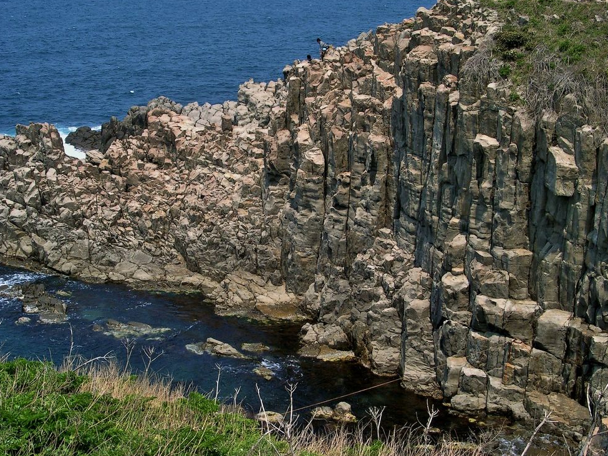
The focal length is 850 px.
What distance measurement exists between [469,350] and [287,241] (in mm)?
17516

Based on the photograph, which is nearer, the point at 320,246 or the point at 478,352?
the point at 478,352

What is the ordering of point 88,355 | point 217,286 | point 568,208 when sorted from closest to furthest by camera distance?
1. point 568,208
2. point 88,355
3. point 217,286

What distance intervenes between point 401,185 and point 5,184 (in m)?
33.0

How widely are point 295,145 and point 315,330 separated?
13.2 meters

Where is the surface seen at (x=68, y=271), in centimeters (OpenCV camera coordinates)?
(-1748, 319, 6279)

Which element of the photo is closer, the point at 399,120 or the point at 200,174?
the point at 399,120

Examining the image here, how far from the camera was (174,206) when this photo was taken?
6373 centimetres

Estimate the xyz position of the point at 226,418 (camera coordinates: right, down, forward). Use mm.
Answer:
(-3065, 7539, 33533)

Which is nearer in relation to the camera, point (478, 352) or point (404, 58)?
point (478, 352)

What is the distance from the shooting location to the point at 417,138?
4951 cm

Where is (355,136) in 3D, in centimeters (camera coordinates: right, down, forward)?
(327, -576, 5350)

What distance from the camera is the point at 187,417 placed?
33.1 metres

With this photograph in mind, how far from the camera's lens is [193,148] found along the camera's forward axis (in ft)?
215

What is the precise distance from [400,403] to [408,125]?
1613 centimetres

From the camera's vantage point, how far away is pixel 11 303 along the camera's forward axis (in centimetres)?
5842

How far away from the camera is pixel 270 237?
194 feet

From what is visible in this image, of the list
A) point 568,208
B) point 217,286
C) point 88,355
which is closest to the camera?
point 568,208

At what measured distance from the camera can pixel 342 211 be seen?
54367mm

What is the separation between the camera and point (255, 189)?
202ft

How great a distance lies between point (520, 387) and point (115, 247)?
33.1 m

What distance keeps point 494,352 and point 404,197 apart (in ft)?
37.3

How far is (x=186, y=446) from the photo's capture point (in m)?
28.9
